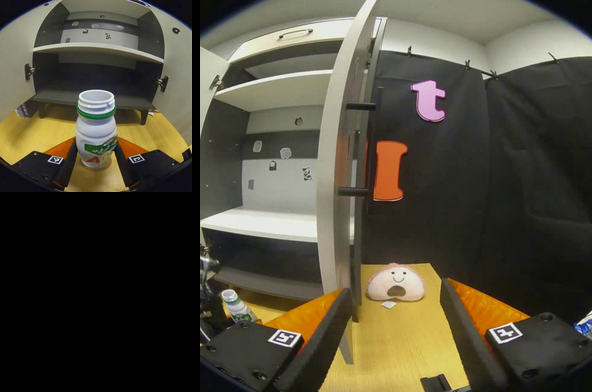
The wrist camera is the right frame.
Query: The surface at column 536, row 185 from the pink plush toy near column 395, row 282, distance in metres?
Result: roughly 0.81 m
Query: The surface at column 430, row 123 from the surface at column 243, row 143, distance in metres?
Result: roughly 0.91 m
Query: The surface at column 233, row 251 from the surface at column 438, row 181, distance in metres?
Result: roughly 1.04 m
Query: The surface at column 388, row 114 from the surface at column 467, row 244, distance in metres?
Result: roughly 0.92 m
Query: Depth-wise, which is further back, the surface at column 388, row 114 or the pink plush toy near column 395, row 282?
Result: the surface at column 388, row 114
